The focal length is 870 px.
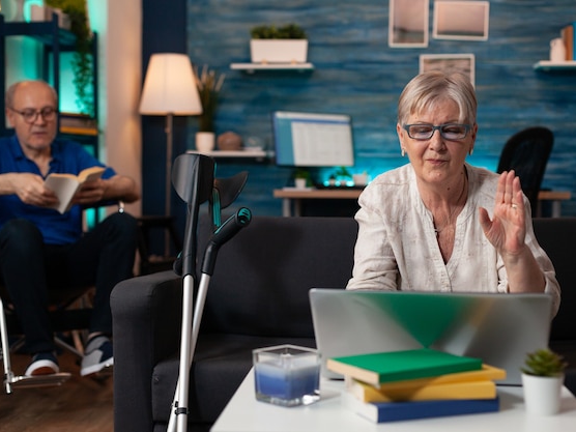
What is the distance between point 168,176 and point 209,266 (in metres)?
3.45

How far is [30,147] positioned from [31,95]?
0.69ft

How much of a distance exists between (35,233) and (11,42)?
158cm

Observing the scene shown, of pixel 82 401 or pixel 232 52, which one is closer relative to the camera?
pixel 82 401

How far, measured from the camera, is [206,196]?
235 centimetres

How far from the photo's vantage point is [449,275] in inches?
79.7

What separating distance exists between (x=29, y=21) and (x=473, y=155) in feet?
9.07

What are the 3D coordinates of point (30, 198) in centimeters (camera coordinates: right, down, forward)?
(-93, -6, 319)

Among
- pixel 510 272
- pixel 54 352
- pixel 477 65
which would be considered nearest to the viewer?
pixel 510 272

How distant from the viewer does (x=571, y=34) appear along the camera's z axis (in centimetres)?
526

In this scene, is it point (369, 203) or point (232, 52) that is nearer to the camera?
point (369, 203)

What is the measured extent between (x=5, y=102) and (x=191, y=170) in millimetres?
1808

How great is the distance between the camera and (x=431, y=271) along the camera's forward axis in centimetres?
203

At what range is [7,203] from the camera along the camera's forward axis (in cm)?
347

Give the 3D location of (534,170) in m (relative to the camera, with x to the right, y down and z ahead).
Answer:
(1.18, -0.22, 4.18)

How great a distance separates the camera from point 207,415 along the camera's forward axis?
2151 mm

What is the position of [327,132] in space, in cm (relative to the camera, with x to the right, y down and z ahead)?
(24, -51, 535)

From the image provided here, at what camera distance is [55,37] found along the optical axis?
426 cm

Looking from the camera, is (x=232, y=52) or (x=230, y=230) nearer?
(x=230, y=230)

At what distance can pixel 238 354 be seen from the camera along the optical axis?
7.52 ft

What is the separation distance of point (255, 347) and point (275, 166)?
331cm

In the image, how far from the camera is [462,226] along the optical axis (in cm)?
205

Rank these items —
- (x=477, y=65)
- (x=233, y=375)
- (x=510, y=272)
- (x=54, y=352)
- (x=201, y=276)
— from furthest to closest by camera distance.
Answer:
(x=477, y=65)
(x=54, y=352)
(x=201, y=276)
(x=233, y=375)
(x=510, y=272)
